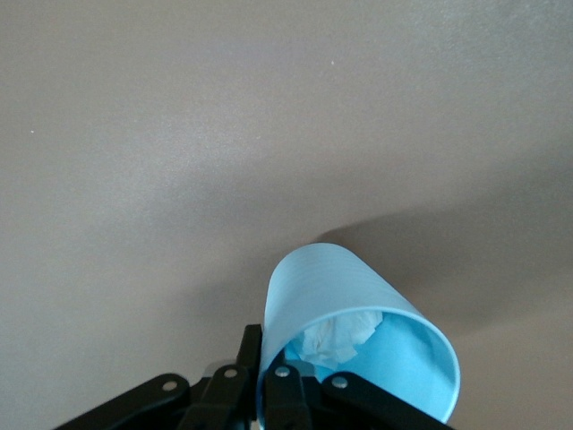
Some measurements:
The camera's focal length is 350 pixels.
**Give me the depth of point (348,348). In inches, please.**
About 7.1 in.

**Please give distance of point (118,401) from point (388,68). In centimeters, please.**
About 17.8 cm.

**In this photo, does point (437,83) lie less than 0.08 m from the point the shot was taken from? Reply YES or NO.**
NO.

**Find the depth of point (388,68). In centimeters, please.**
About 17.3 cm.

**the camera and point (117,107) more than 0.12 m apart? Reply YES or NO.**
YES.

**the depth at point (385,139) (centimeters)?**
About 18.3 cm.

